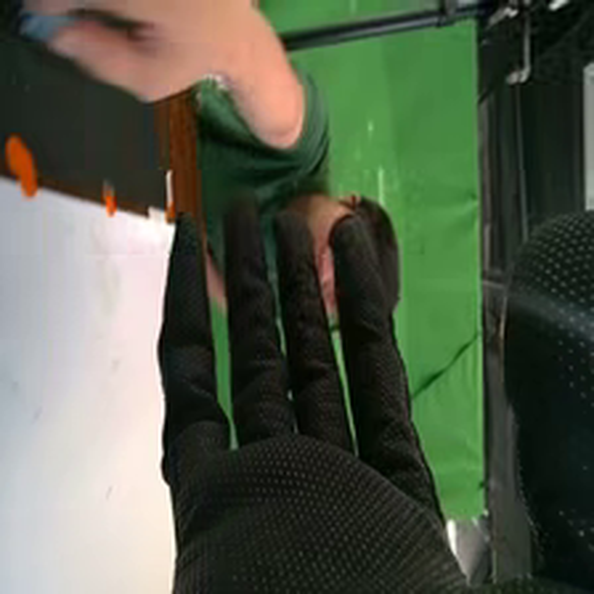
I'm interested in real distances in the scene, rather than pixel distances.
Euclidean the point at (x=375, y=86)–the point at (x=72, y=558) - 1.404 meters
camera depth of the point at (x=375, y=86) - 1.357 meters
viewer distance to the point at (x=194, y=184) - 0.484 meters
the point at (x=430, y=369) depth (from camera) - 1.439 meters
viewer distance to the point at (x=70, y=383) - 0.222 meters
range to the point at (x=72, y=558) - 0.217 meters
